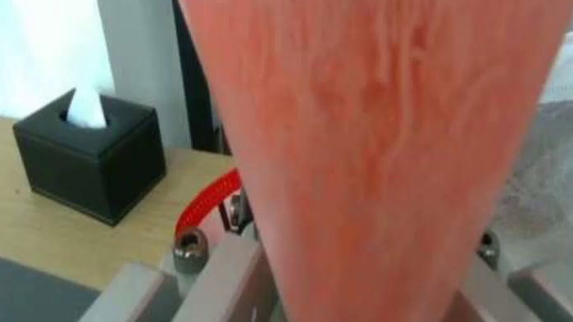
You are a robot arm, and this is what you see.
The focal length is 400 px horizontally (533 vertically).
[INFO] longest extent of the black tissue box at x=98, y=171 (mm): 228
